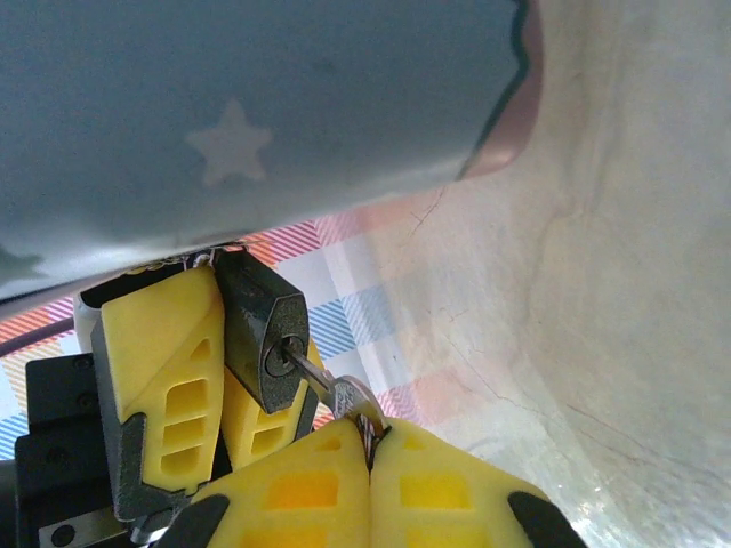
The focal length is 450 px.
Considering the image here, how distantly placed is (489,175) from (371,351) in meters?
0.373

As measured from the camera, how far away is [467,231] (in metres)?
0.096

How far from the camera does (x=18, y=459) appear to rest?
0.136 metres

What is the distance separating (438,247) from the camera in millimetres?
119

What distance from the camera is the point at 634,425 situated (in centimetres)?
6.1

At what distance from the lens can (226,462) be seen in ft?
0.443

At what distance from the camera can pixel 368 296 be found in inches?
11.99

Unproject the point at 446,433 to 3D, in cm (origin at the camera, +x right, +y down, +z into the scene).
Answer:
(3.9, 7.1, 20.3)

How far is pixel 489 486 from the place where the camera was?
0.213 feet

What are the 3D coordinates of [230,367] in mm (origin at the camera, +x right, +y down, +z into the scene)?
(-32, 23, 111)

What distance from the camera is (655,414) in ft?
0.185

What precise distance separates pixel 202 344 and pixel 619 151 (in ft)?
0.304

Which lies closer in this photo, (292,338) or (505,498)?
(505,498)

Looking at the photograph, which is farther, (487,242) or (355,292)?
(355,292)

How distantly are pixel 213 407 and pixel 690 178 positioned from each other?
0.110 metres

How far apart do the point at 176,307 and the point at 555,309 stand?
84mm

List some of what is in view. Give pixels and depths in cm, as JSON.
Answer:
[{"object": "key", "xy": [336, 394], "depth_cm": 9.5}, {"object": "padlock", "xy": [265, 325], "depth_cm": 9.5}]

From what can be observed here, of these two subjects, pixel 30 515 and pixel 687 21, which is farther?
pixel 30 515
